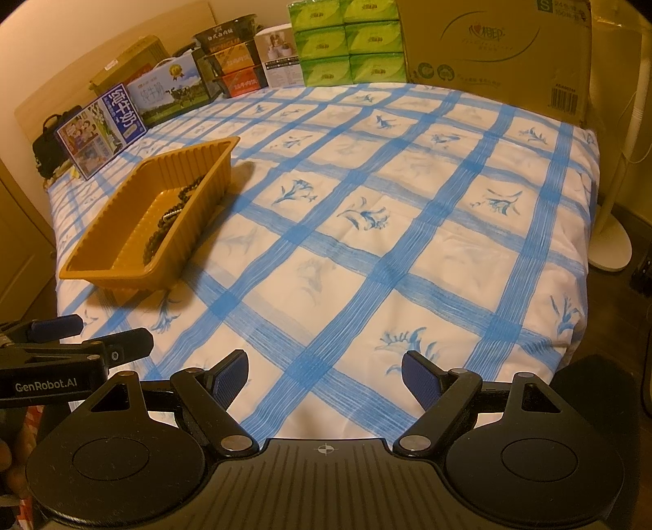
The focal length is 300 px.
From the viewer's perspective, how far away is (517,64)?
14.73 inches

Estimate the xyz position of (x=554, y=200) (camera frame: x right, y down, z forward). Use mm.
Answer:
(281, -99, 287)

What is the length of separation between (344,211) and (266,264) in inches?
4.22

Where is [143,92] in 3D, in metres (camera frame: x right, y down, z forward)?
(-0.628, -0.649, 0.756)

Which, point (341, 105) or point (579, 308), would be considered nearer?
point (579, 308)

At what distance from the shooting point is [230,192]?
421 millimetres

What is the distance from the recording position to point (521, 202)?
0.297 metres

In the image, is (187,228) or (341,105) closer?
(187,228)

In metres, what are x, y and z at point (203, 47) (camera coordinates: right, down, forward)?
(-0.381, -0.725, 0.681)

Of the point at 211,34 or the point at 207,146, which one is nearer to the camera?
the point at 207,146

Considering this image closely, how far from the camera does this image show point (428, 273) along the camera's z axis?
0.269m

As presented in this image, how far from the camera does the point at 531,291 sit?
230 mm

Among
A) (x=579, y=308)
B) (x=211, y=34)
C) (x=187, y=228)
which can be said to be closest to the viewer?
(x=579, y=308)

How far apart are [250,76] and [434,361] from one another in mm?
931

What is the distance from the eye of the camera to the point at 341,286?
0.915ft

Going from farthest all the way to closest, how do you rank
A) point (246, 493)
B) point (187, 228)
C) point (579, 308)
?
point (187, 228)
point (579, 308)
point (246, 493)

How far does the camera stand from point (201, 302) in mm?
302

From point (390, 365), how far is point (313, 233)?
0.170 m

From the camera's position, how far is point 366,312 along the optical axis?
257mm

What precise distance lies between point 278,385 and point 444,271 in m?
0.177

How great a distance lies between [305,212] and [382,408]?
23.9 cm

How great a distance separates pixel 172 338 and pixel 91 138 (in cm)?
89.5

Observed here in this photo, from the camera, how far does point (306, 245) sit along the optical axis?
1.054ft
